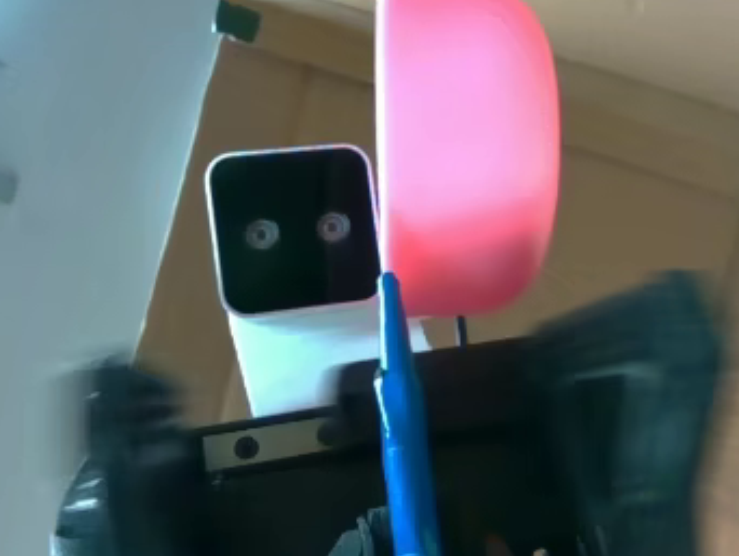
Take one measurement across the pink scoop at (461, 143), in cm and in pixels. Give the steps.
Real size ≈ 3.4 cm
Endpoints: (379, 143), (558, 143)
Apparent size = 558 − 379 = 179 px
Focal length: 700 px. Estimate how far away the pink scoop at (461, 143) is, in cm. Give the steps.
Depth = focal length × real size ÷ apparent size = 700 × 3.4 ÷ 179 = 13.3 cm
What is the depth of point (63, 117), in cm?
233.4
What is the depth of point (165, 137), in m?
2.34
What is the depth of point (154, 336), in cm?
87.1
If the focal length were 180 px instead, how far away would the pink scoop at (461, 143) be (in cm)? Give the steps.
Depth = focal length × real size ÷ apparent size = 180 × 3.4 ÷ 179 = 3.4 cm
